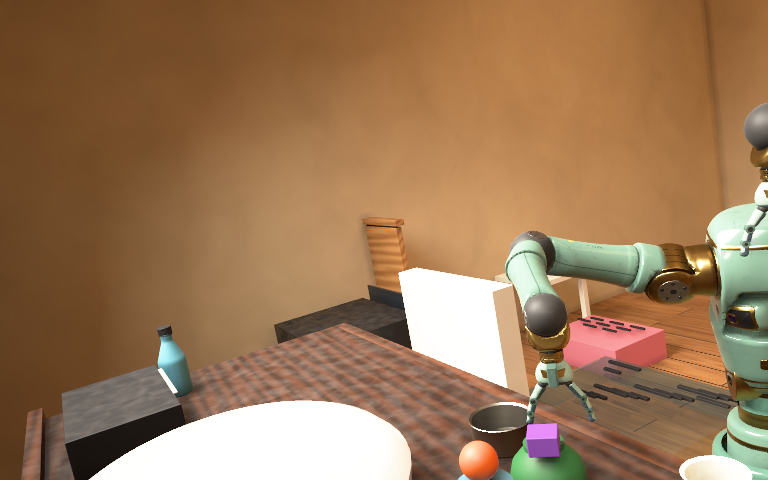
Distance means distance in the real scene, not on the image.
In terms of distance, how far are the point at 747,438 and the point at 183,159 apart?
99.53 inches

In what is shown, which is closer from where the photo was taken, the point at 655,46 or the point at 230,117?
the point at 230,117

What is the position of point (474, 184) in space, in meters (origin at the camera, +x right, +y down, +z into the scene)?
(0.538, -0.330, 3.784)

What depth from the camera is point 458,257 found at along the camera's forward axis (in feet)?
12.33

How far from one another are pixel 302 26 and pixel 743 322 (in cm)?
263.7

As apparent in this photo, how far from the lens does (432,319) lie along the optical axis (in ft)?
8.24

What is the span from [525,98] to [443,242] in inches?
41.60

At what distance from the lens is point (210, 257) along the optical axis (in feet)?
10.11

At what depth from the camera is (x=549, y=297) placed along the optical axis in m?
0.97

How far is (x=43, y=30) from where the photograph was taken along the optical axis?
2706mm

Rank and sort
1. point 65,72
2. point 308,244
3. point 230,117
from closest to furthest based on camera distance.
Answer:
1. point 65,72
2. point 230,117
3. point 308,244

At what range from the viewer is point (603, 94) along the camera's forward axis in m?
4.23

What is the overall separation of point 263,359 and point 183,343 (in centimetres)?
139.8

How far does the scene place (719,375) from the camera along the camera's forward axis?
9.567 feet

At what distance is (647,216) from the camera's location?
4.49 metres

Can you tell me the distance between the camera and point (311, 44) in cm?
326.5

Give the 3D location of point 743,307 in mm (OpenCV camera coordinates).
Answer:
(660, 124, 1169)

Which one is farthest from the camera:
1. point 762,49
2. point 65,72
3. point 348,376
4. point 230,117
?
point 762,49

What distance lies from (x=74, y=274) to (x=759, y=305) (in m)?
2.63

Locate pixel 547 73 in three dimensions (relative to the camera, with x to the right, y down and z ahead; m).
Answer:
(1.027, -1.046, 3.999)

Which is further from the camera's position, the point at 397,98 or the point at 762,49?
the point at 762,49

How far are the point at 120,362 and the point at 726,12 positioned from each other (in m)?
4.54

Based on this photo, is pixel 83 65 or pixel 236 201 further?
pixel 236 201
